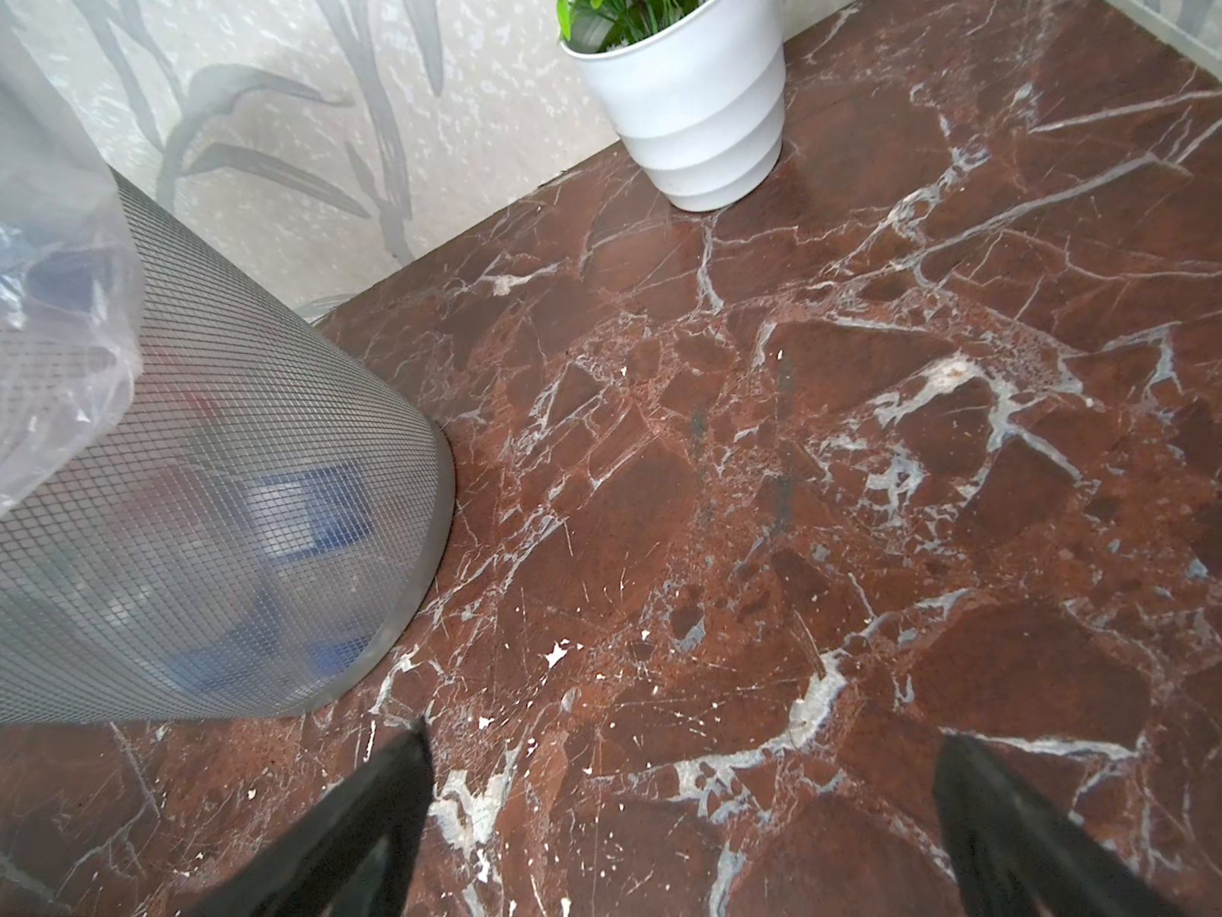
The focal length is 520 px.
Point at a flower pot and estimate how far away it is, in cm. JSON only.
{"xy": [687, 90], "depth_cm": 28.2}
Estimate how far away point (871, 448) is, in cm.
24.8
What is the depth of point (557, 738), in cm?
25.0
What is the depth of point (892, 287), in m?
0.281
